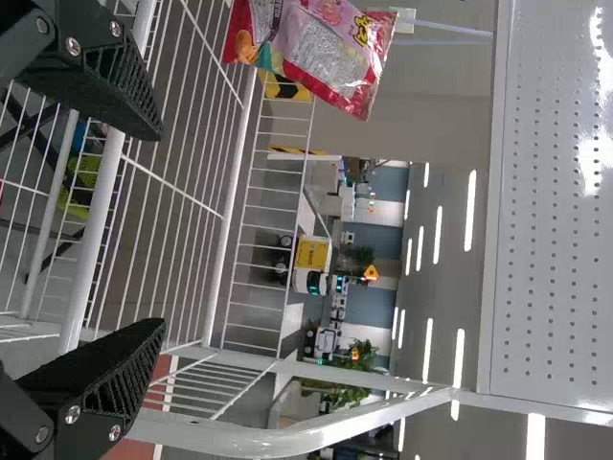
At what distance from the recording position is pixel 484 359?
454 millimetres

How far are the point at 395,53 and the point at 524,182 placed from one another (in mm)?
1348

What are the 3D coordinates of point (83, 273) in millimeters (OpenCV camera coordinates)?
(-158, 32, 260)

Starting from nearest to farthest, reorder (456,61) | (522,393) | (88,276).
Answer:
(88,276)
(522,393)
(456,61)

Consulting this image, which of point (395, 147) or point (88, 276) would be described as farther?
point (395, 147)

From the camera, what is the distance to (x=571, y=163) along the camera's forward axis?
485 mm

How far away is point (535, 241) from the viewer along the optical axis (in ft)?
1.550

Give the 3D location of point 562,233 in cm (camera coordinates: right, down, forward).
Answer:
(31.7, 0.7, 47.1)

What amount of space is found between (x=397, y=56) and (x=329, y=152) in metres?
0.856

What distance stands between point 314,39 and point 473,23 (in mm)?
1490

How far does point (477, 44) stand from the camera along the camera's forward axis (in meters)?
1.586

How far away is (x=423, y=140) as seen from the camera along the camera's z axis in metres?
2.008

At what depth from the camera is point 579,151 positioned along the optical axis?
0.487m

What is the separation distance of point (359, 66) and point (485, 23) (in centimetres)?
146.1

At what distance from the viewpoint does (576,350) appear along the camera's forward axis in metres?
0.448

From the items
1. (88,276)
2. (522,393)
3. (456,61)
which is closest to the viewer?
(88,276)

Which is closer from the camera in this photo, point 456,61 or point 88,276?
point 88,276

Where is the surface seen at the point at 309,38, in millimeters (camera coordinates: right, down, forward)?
(-1, -234, 464)

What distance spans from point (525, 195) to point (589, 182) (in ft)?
0.272

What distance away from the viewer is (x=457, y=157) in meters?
2.159

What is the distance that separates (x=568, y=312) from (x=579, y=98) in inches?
11.19

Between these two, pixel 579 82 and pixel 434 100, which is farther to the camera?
pixel 434 100

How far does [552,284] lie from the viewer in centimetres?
46.2
